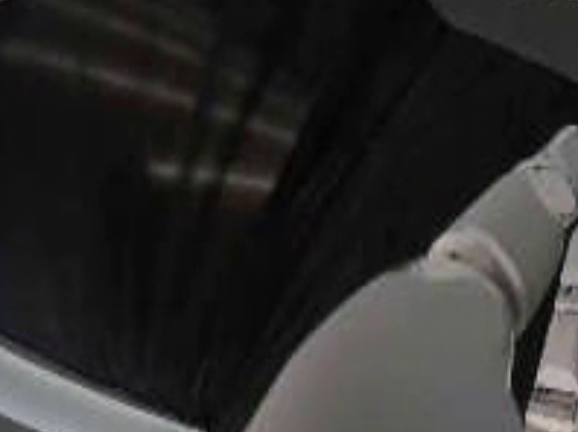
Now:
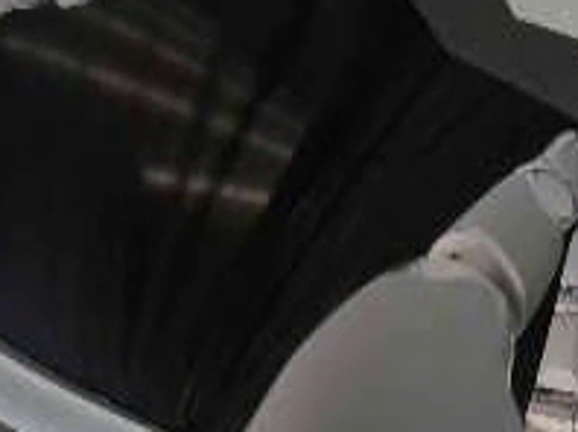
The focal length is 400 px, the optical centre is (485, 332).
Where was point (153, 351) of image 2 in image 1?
[165, 343]
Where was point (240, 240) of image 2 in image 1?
[247, 227]
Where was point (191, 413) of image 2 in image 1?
[204, 402]
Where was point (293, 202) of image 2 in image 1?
[296, 191]
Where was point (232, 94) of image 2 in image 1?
[233, 85]
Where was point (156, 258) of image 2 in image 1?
[164, 250]
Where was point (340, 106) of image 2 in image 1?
[341, 88]
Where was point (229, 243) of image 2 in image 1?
[236, 231]
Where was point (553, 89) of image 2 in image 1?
[551, 54]
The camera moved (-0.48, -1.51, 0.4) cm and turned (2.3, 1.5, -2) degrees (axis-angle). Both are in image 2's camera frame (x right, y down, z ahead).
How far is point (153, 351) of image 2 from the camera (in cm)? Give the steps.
Match in image 1: (165, 343)
Lens distortion: too large to triangulate
Depth ≈ 112.1 cm
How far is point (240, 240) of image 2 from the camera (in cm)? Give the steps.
Match in image 1: (247, 227)
Lens distortion: too large to triangulate
Depth ≈ 106.1 cm
